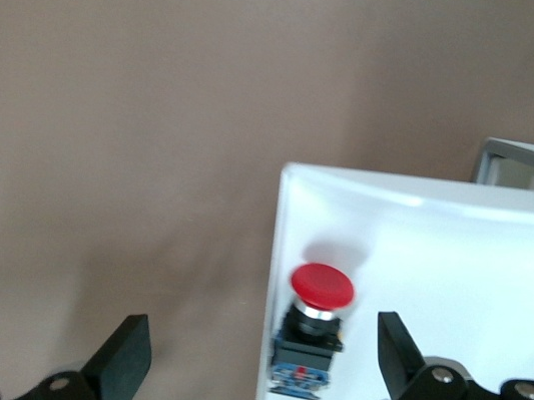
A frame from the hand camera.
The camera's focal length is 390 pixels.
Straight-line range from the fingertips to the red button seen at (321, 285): 6 cm.
